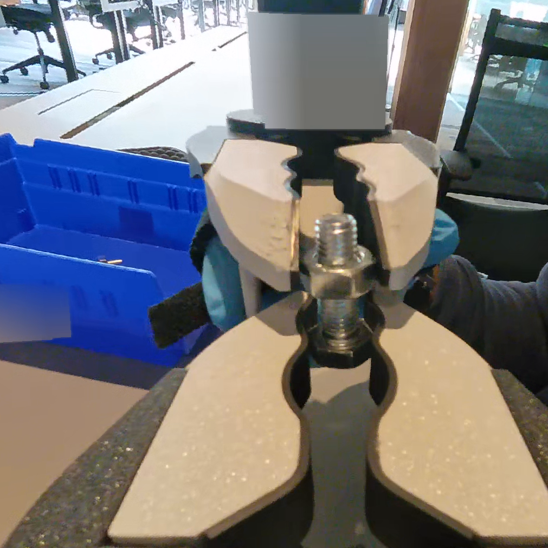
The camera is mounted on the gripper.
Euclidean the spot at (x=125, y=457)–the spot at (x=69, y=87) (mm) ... 1289
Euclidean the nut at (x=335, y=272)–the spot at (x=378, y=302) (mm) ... 22
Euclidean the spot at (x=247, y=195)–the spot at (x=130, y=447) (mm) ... 71
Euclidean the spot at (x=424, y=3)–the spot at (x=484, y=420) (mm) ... 1761
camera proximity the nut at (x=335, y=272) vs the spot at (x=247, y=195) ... nut at (x=335, y=272)
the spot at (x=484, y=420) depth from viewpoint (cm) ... 7.2
